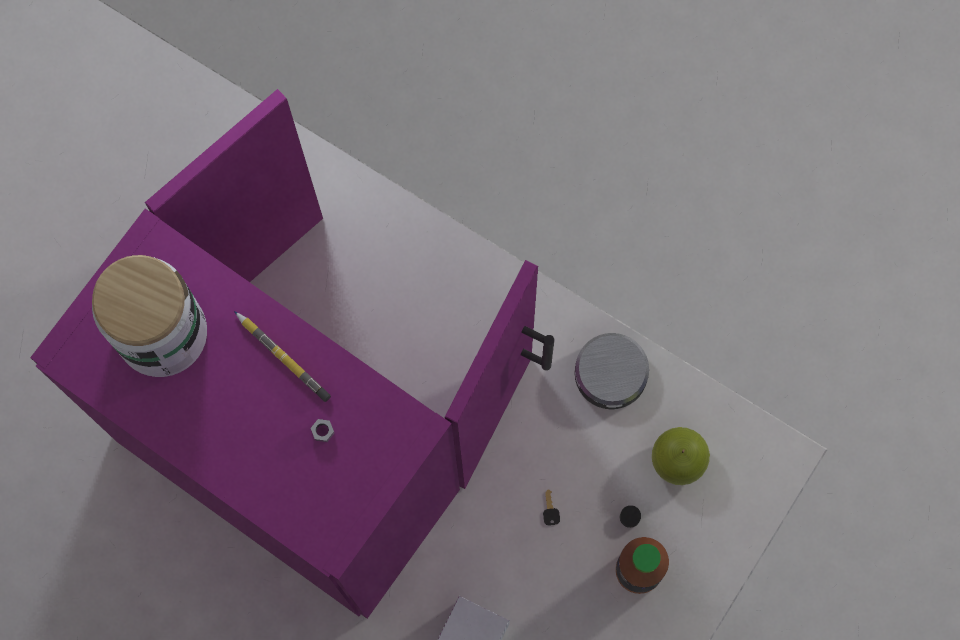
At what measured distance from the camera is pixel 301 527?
2.03m

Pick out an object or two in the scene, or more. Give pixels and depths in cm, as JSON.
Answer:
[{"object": "pen", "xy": [284, 357], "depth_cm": 205.5}, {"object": "nut", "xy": [317, 425], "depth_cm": 203.9}]

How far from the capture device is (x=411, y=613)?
2461 mm

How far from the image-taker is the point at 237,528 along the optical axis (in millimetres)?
2463

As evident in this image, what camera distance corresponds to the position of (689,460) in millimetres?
2436

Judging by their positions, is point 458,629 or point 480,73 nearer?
point 458,629

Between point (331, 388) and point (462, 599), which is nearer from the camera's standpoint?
point (331, 388)

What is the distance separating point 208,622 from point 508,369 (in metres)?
0.48

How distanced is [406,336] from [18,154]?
516mm

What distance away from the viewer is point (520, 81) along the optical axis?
3.55 meters

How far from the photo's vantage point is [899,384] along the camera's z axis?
3434 millimetres

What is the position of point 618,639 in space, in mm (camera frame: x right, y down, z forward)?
(157, 362, 2452)

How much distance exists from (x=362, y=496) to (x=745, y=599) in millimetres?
1453

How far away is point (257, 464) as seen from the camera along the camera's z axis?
2042 mm

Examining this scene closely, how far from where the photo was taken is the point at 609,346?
2490 millimetres

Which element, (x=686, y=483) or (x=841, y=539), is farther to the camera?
(x=841, y=539)

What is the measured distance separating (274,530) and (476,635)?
17.52 inches

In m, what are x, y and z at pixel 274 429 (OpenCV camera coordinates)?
(-0.195, 0.104, 2.049)
